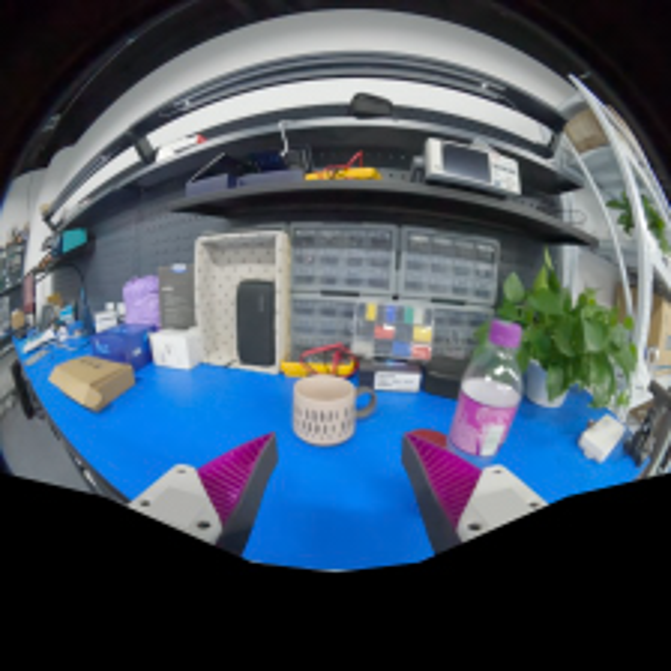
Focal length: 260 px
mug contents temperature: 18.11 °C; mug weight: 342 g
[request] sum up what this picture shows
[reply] a fisheye view of a gripper facing a mug on a cluttered blue workbench, with storage drawers and a shelf behind it.
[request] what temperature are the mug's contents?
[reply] the mug's contents are at 18.11 °C.
[request] I'm wondering how far the blue table located at x=331, y=504 is from the point at x=325, y=241.
[reply] ~0.574 metres
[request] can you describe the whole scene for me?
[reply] it's a workbench with a bright blue top, with a patterned mug in the middle, a drink bottle and a leafy plant to the right, and several boxes to the left. behind them are clear-fronted storage drawers and a dark shelf holding some equipment. two gripper fingers with magenta ribbed insides reach in from the bottom.
[request] How far into the scene is the beige patterned mug located at x=325, y=408, counting from the camera?
[reply] ~0.356 metres
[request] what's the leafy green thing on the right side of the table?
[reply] it's a potted plant with big green leaves in a white pot.
[request] What's the z-distance of the pink cap located at x=504, y=334 from the camera?
[reply] ~0.181 metres
[request] Check which of the point located at x=223, y=304 and the blue table located at x=331, y=504 is farther from the camera.
[reply] the point located at x=223, y=304
